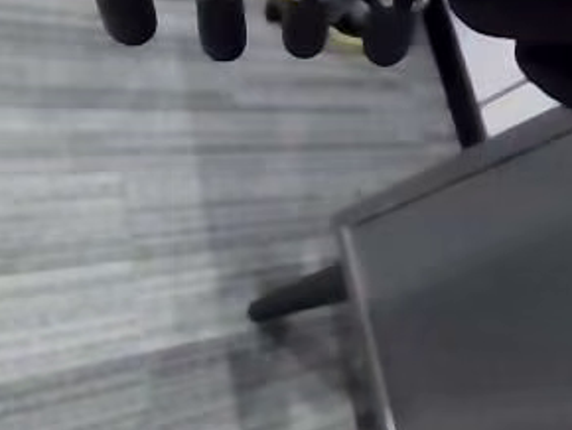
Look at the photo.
From the look of it, the point at (48,129) is 64 centimetres from the camera.
The point at (444,417) is at a depth of 40 centimetres.
A straight line from the point at (377,346) to the point at (180,358) would be 27 centimetres long.
Between the point at (517,196) and the point at (377,346), the one that lies farther from the camera is the point at (377,346).
The straight-line distance between the point at (241,233) and the point at (48,129) is 25 centimetres.
Measured in 3D, the distance from the point at (206,302) to the point at (517,196) is 42 centimetres.
